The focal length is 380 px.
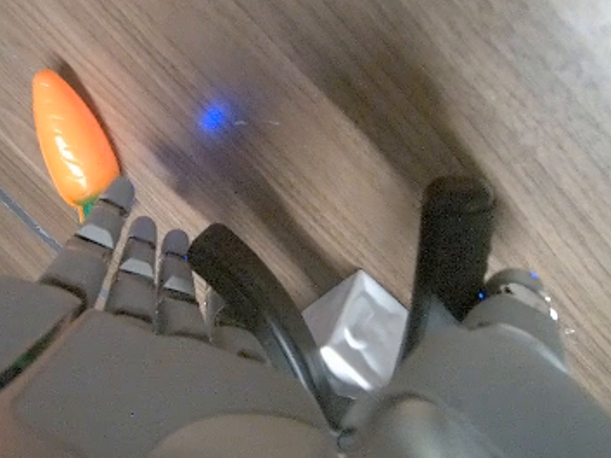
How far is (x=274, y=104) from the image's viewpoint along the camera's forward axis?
0.573 ft

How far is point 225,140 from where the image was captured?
0.193 meters

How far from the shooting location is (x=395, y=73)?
15.4cm

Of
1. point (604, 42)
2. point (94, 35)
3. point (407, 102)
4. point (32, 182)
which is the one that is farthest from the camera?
point (32, 182)

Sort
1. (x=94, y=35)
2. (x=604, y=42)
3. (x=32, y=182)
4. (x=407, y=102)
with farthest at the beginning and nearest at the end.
(x=32, y=182) → (x=94, y=35) → (x=407, y=102) → (x=604, y=42)

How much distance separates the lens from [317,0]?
0.486 ft

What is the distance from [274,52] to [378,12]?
4.1 cm

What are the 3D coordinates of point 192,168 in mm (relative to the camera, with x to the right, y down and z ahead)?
(-64, -32, 210)

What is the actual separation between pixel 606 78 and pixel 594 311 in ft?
0.284

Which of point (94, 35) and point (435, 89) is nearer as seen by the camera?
point (435, 89)

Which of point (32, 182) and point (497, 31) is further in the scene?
point (32, 182)

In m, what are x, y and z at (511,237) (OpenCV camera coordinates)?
(0.078, 0.004, 0.173)

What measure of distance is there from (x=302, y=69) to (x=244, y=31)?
2.8cm

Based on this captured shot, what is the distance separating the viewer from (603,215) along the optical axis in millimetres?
159

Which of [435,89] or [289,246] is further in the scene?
[289,246]

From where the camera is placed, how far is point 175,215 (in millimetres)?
236

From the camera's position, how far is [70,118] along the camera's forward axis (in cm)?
19.4

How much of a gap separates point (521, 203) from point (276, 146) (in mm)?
99

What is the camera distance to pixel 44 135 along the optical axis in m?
0.193

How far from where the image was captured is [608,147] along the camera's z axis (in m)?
0.147

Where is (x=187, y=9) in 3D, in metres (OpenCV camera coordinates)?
(-0.052, -0.088, 0.164)

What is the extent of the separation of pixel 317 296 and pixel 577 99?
13.7cm

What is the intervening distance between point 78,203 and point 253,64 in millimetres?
132
